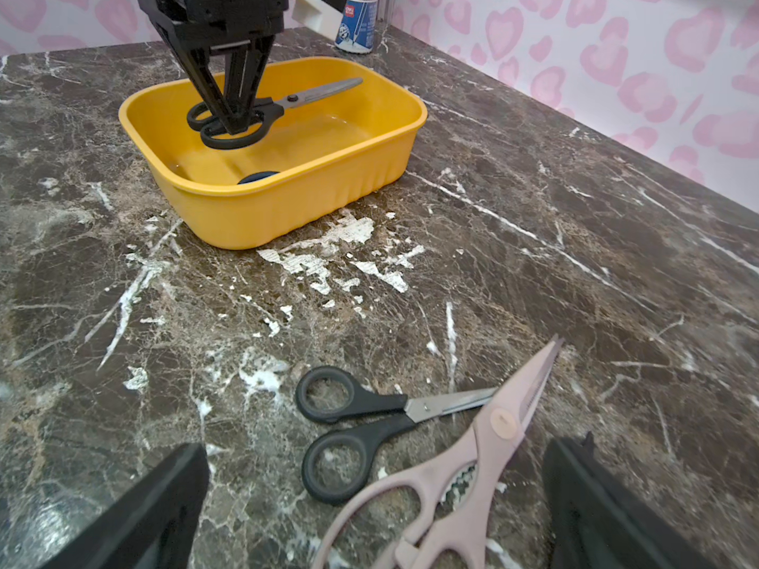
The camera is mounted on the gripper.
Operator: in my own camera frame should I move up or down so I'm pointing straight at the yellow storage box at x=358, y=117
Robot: up
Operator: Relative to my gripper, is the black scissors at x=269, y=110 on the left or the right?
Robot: left
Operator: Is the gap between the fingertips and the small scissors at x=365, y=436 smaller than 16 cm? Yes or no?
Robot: yes
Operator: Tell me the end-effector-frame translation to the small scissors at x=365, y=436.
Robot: left 0.4 cm / down 8.1 cm / forward 7.3 cm
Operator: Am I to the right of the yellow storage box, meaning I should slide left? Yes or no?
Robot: yes
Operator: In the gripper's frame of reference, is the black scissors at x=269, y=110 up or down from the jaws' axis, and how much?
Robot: up 5.8 cm
